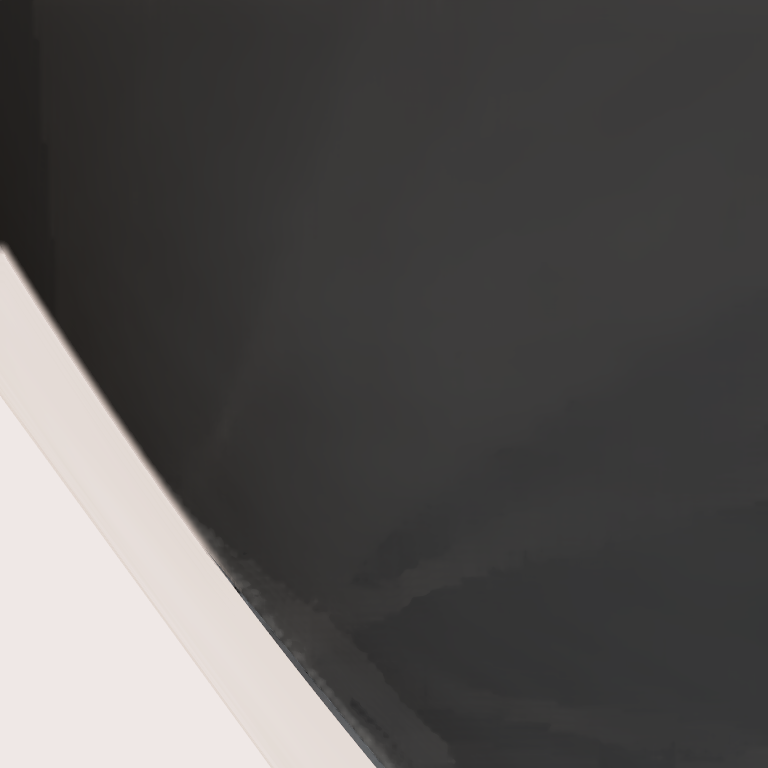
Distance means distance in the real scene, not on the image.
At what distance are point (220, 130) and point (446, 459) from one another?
0.144 metres

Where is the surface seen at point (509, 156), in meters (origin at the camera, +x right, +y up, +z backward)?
(0.027, 0.049, -0.112)

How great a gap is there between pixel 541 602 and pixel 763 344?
5.29 inches

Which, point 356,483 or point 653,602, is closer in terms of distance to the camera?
point 653,602

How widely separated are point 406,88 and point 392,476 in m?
0.154

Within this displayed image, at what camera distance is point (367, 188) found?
0.483 feet

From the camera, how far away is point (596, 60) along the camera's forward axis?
0.091m

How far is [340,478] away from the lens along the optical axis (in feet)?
0.889

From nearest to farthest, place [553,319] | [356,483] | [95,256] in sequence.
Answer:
[553,319] → [356,483] → [95,256]

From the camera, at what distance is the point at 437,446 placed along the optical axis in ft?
0.623

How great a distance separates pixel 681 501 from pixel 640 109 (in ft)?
0.294

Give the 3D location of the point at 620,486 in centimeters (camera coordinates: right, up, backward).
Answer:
(6.3, -2.7, -13.7)

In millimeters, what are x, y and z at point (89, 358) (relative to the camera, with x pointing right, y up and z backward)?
(-370, 32, -646)

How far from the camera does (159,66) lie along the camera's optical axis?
191 mm

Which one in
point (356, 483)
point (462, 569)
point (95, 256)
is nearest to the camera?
point (462, 569)

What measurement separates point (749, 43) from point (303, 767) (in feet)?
0.360

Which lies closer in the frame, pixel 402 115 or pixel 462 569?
pixel 402 115

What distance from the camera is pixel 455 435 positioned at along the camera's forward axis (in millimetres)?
178

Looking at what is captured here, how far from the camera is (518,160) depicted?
4.36 inches

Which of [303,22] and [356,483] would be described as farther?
[356,483]

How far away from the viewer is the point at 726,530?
121 millimetres

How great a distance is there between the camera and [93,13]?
20.5 cm

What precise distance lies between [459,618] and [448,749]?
0.709 ft
